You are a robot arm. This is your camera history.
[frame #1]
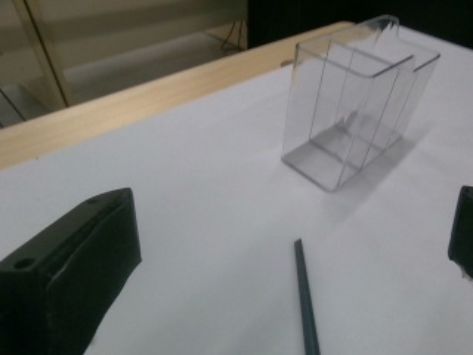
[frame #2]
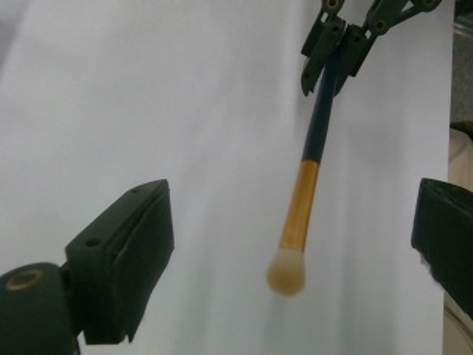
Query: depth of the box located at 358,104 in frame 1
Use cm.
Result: 20.1
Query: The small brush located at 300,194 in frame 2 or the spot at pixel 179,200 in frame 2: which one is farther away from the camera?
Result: spot at pixel 179,200 in frame 2
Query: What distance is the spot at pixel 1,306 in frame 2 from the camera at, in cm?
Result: 5.6
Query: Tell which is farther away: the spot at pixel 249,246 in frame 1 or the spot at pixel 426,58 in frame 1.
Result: spot at pixel 426,58 in frame 1
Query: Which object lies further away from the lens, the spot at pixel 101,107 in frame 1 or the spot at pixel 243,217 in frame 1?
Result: spot at pixel 101,107 in frame 1
